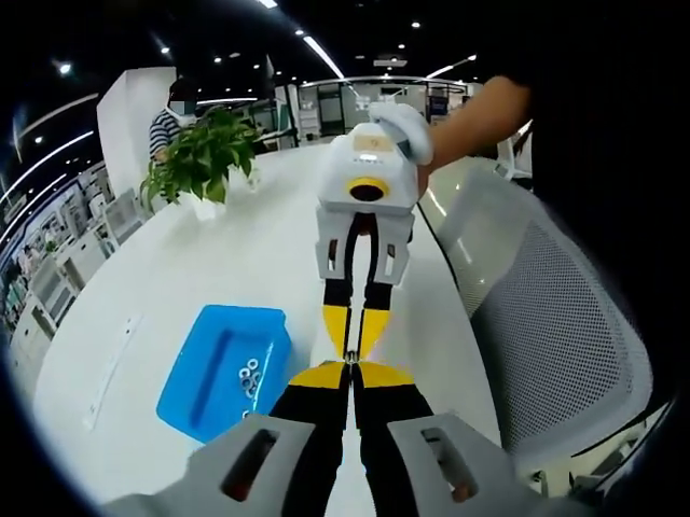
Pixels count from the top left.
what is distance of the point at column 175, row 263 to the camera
17.4 inches.
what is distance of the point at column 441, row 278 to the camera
13.2 inches.
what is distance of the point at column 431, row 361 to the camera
9.0 inches.
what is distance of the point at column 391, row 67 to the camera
160.9 inches.
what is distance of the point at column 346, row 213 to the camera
7.5 inches.
